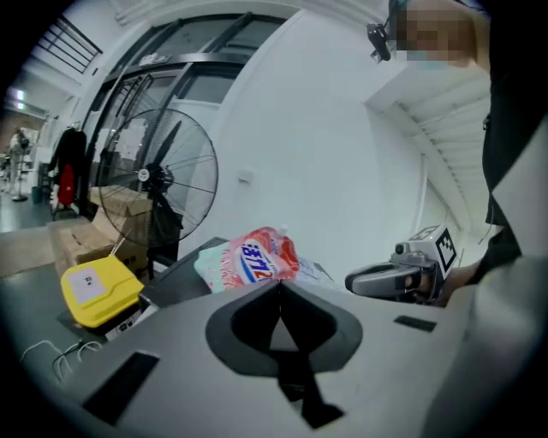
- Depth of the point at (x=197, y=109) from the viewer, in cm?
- about 104.7 centimetres
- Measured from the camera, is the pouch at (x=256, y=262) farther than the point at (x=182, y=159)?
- no
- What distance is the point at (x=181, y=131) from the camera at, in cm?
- about 53.4 centimetres
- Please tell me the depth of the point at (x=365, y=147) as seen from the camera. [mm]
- about 944 millimetres
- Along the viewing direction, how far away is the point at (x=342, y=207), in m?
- about 0.992 metres
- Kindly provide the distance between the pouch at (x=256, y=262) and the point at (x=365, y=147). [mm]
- about 1291 millimetres
